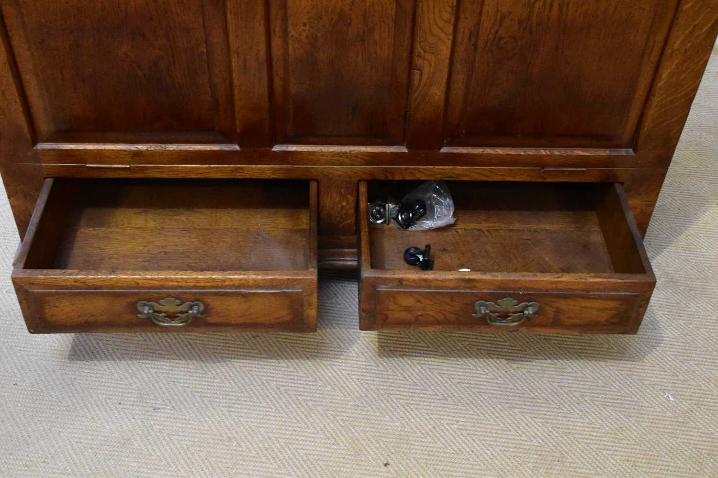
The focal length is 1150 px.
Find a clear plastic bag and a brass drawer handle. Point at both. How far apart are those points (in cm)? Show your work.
Clear plastic bag: at (433, 205), depth ≈ 189.1 cm
Brass drawer handle: at (508, 309), depth ≈ 168.7 cm
Offset across the image ≈ 18.5 cm
Depth offset = 189.1 − 168.7 = 20.4 cm
Straight-line distance = √(offset across the image² + depth offset²) = √(18.5² + 20.4²) = 27.5 cm
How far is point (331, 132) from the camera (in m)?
1.76
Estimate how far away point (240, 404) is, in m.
1.76
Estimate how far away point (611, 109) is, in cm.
174.2
